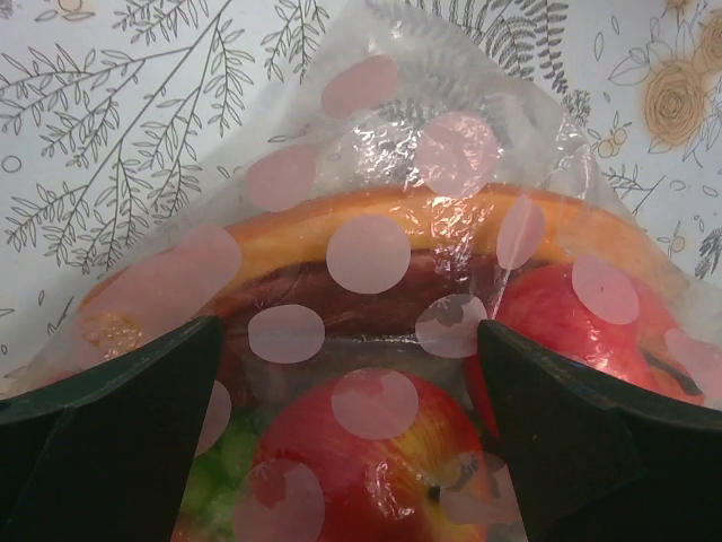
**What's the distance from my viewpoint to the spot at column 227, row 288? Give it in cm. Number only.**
13.8

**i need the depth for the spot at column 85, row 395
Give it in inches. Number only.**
3.2

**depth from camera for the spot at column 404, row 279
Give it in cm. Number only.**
13.6

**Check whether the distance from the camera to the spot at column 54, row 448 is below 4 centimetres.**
no

